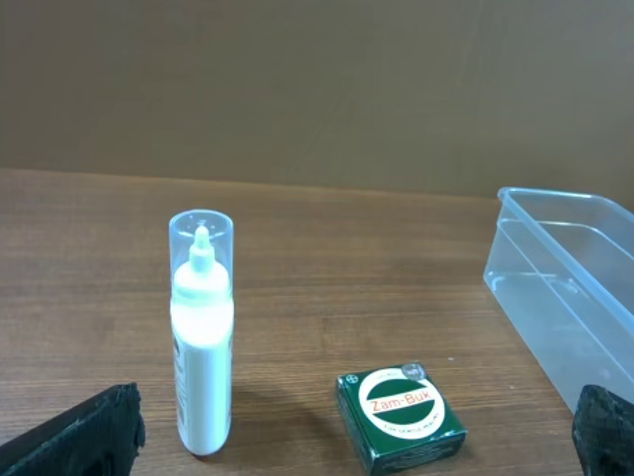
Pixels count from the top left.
jaw alignment to the green Zam-Buk box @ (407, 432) (cm; count right and down as positive): (3, 14)
the green Zam-Buk box axial distance ahead of gripper (cm): 12
end effector tip to the white calamine lotion bottle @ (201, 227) distance (cm): 15
